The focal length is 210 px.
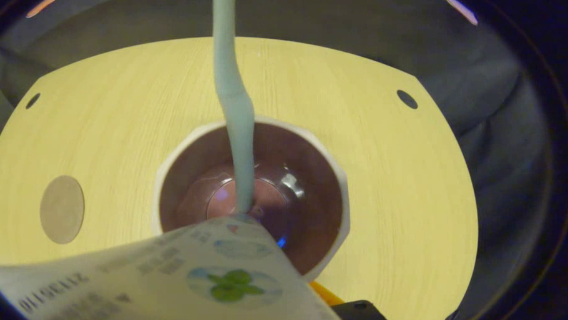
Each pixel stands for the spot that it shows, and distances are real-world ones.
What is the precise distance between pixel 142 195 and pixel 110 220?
0.050 meters

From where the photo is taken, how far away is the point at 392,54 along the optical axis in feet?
1.152

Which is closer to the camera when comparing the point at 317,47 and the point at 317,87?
the point at 317,87

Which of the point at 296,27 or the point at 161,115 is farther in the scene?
the point at 296,27

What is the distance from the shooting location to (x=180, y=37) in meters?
0.299

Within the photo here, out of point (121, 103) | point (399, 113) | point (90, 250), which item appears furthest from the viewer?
point (399, 113)

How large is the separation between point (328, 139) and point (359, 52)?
306 millimetres

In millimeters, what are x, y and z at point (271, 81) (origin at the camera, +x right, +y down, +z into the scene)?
(-14, -128, 268)

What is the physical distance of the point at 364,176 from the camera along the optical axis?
22.7 cm

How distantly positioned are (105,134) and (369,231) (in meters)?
0.349

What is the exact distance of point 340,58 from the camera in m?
0.347

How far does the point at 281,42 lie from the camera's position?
33.7 centimetres

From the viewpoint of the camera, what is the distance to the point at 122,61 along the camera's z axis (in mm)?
245

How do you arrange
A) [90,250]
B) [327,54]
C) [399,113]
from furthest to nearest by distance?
[327,54] > [399,113] > [90,250]

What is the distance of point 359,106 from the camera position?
0.282 meters

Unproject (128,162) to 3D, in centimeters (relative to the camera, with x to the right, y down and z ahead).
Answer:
(-16.9, 0.0, 17.0)

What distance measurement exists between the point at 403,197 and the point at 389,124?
0.130m

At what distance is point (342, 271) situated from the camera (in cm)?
17.2

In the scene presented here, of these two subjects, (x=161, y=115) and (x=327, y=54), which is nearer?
(x=161, y=115)

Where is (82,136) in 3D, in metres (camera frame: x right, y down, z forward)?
(-0.271, -0.046, 0.166)

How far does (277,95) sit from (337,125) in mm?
90

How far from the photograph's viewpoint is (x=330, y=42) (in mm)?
350

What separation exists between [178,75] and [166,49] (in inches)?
4.71
